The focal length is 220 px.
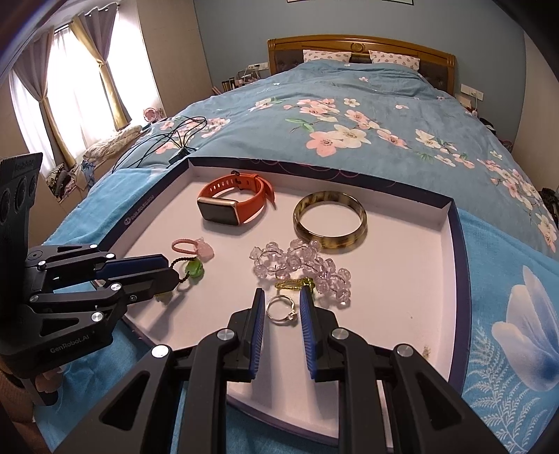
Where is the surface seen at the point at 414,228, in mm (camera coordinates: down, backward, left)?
(-12, -160, -116)

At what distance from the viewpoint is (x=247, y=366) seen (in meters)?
0.065

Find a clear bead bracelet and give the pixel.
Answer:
(300,265)

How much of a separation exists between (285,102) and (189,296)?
24.88 inches

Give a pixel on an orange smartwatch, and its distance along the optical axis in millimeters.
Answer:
[230, 202], 170 millimeters

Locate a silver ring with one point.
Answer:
(282, 310)

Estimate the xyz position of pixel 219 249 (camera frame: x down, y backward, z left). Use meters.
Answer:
(0.006, -0.173, 0.050)

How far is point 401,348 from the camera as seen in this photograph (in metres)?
0.063

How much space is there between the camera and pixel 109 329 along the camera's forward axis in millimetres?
78

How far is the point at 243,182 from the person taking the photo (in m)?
0.214

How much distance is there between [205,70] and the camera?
193.1cm

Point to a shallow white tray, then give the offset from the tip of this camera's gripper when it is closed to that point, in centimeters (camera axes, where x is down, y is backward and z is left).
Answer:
(419, 279), offset (-0.9, -0.2, -10.0)

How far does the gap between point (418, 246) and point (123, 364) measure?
25.3 cm

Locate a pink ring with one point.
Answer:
(191, 247)

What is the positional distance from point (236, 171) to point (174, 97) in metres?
2.475

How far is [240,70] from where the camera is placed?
187.2cm

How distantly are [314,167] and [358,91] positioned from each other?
0.908 m

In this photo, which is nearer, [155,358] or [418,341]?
[155,358]

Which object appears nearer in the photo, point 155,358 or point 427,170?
point 155,358

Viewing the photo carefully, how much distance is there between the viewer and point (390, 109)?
0.640m

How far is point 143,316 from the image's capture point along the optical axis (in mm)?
139

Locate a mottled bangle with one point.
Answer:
(330, 223)

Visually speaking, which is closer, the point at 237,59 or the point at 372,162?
the point at 372,162
